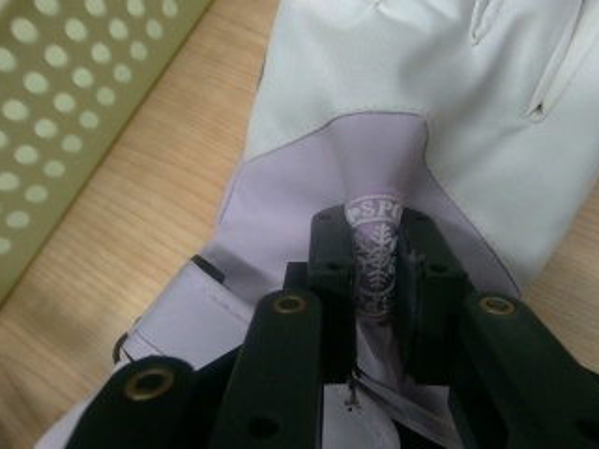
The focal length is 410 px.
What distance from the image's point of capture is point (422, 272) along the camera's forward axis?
0.077 m

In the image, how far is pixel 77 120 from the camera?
0.210 meters

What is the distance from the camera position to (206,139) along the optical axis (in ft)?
0.712

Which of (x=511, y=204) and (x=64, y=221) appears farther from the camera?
(x=64, y=221)

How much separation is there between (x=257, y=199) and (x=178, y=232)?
0.091 m

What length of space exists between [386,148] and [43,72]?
16.9 cm

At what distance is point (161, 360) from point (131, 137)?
0.196 meters

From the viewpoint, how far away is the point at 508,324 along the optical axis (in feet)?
0.209

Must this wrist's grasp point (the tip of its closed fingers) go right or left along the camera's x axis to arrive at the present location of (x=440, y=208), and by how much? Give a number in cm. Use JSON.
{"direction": "right", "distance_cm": 2.4}

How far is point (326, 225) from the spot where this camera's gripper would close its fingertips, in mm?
20

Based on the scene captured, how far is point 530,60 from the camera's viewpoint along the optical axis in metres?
0.102

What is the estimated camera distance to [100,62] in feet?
0.677

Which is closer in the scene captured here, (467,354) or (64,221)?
(467,354)

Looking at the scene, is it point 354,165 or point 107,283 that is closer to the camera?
point 354,165

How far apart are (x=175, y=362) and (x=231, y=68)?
0.197 metres

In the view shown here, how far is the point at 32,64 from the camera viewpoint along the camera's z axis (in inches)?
7.15

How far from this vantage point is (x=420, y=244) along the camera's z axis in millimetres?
85

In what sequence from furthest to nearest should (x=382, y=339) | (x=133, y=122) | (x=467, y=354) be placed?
1. (x=133, y=122)
2. (x=382, y=339)
3. (x=467, y=354)

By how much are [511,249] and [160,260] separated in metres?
0.157

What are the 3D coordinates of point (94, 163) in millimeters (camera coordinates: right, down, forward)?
(-111, -33, 229)

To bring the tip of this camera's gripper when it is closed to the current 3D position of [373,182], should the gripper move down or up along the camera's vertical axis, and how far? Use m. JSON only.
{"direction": "up", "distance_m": 0.019}

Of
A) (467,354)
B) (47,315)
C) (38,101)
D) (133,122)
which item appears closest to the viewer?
(467,354)

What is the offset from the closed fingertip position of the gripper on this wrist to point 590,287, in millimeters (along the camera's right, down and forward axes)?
(91, 15, 31)

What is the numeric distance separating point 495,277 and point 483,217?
0.018 metres

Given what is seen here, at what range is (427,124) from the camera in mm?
97

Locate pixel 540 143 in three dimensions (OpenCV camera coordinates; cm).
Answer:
(6.7, -2.3, 10.8)

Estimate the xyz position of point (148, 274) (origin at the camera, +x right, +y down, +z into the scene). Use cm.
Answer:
(-7.2, 2.4, 20.2)
